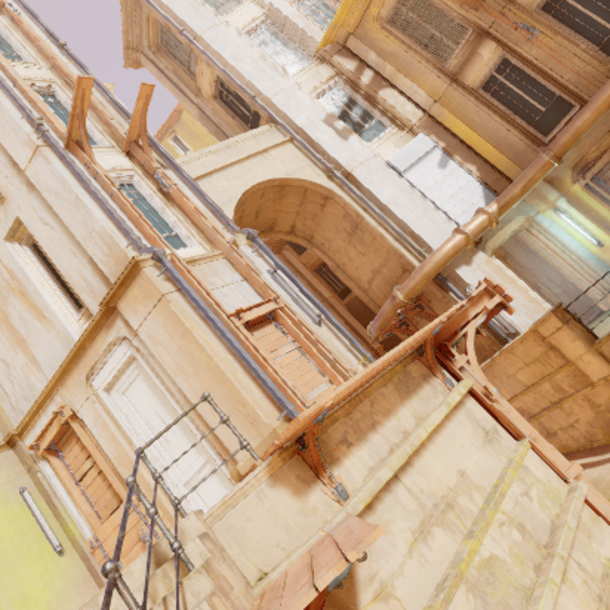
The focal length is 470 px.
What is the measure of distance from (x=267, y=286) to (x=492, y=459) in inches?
225

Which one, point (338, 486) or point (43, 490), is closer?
point (338, 486)

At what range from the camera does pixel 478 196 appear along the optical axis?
14845 mm

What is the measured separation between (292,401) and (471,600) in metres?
4.31

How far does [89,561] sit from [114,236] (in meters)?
6.90

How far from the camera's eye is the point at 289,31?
56.9ft

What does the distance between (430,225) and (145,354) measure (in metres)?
9.18

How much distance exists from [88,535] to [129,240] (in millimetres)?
6392

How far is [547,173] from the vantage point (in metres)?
13.7

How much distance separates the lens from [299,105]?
15927 mm

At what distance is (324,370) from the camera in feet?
32.3

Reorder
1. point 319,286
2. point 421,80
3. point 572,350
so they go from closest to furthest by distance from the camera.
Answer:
point 572,350, point 421,80, point 319,286

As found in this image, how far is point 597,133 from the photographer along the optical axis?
13648 mm

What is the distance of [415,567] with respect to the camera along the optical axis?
5.07 m

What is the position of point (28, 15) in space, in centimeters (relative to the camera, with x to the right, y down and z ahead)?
(-840, -871, 1423)

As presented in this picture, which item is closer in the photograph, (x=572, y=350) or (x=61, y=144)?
(x=61, y=144)

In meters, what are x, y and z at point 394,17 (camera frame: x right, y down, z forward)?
(2.82, -9.32, 16.35)

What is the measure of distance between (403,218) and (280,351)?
681 centimetres

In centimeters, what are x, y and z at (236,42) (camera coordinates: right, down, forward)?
(-250, -916, 1708)

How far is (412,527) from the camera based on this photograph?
17.8ft

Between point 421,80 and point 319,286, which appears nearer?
point 421,80

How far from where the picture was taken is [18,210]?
1060 cm

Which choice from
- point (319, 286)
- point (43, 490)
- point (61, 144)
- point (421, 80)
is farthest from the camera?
point (319, 286)
